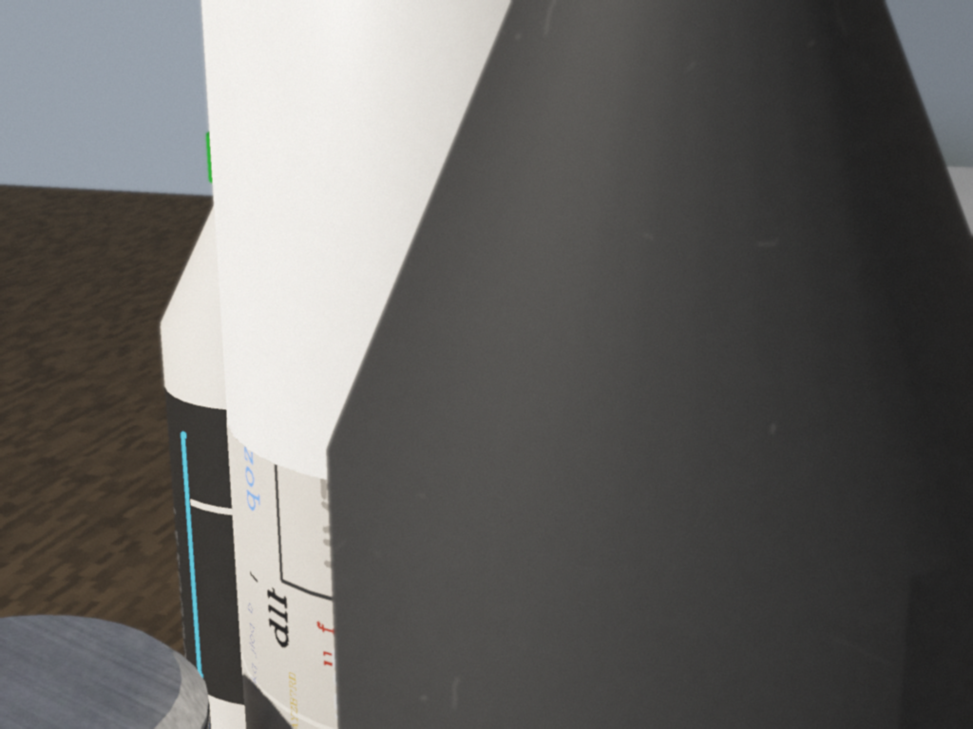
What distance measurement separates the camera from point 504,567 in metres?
0.136

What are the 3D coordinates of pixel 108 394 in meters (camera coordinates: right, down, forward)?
(-0.802, 0.064, 3.311)

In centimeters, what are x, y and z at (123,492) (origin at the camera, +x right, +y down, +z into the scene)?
(-64.5, 22.7, 276.7)

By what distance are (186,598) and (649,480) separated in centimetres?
34.9

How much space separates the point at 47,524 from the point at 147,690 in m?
2.489

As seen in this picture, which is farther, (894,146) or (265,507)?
(265,507)

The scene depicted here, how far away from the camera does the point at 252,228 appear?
241mm

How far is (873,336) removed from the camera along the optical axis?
13.5cm

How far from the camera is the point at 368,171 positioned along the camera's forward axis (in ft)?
0.736

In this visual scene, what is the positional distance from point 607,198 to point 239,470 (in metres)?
0.140

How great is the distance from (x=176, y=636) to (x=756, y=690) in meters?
2.175

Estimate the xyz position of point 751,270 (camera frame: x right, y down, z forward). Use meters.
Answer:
(0.023, -0.008, 0.133)

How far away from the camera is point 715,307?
0.437 feet

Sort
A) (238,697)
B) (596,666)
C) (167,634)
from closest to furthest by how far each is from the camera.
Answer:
(596,666) < (238,697) < (167,634)

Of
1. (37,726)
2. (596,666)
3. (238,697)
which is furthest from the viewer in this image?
(238,697)

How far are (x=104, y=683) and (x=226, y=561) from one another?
0.196m

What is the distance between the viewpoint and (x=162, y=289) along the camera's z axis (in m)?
4.182

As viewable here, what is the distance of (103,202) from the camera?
17.650 feet

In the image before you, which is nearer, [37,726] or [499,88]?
[499,88]

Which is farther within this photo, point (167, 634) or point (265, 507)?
point (167, 634)

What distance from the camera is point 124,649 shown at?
0.851ft

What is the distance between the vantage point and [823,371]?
0.437ft
